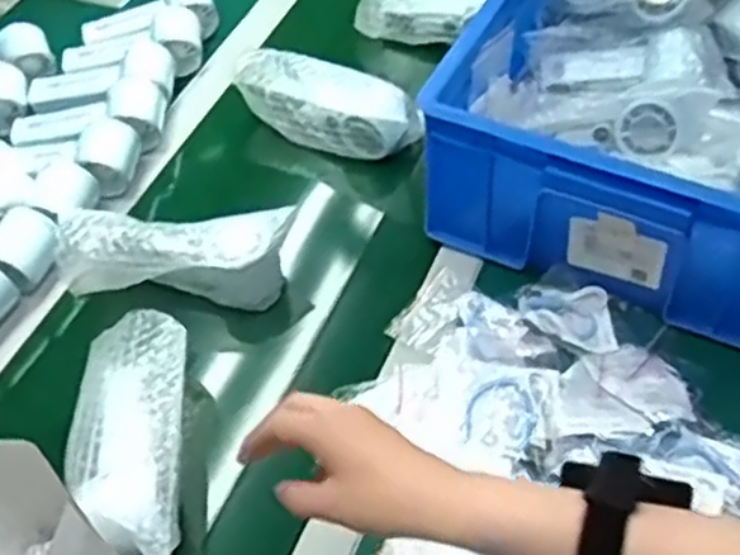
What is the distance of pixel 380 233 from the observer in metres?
0.92

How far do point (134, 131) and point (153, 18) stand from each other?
0.603ft

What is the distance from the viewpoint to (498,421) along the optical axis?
2.156 feet

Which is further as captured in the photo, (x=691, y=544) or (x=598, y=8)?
(x=598, y=8)

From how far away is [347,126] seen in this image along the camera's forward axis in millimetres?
852

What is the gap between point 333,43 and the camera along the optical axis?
100.9cm

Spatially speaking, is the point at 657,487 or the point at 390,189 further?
the point at 390,189

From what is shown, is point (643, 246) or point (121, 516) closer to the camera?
point (121, 516)

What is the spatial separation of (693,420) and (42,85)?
73.3cm

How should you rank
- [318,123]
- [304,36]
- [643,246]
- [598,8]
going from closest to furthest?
[643,246] → [598,8] → [318,123] → [304,36]

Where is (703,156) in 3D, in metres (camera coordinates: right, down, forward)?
(0.280, -0.101, 0.709)

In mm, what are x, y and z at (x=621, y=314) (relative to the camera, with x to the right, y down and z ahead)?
(218, 32, 735)

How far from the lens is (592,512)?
0.41 m

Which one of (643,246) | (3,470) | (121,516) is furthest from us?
(643,246)

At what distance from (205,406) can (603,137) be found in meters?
0.42

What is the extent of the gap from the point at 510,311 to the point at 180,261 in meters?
0.28

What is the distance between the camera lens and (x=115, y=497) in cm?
60.4

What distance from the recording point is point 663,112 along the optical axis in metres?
0.72

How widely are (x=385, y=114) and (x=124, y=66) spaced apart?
11.52 inches

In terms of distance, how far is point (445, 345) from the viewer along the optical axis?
70.7 cm

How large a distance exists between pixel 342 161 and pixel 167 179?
0.18 meters

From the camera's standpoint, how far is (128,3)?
1.06 meters

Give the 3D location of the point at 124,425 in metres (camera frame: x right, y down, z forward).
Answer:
(-0.183, 0.110, 0.640)
